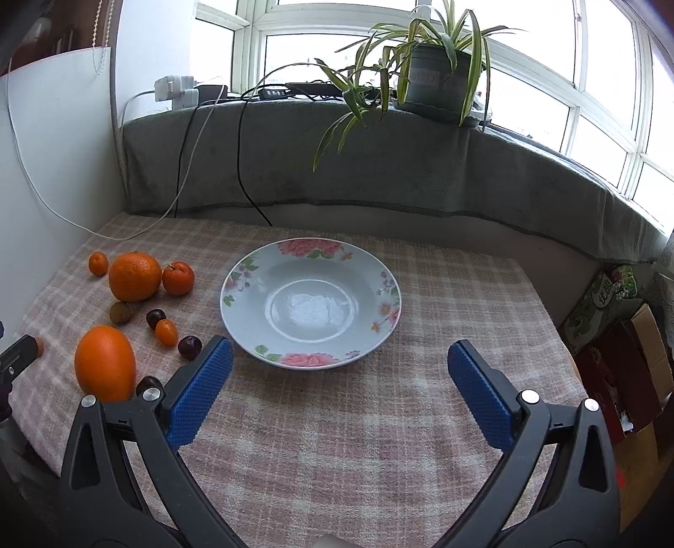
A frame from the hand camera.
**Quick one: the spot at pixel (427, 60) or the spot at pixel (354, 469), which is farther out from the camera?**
the spot at pixel (427, 60)

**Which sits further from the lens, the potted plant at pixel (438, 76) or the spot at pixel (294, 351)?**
the potted plant at pixel (438, 76)

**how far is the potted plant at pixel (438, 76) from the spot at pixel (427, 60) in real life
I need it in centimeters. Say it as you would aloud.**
three centimetres

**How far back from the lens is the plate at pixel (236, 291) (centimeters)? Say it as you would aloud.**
twenty-five centimetres

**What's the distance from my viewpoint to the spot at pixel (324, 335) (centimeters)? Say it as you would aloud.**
twenty-four centimetres

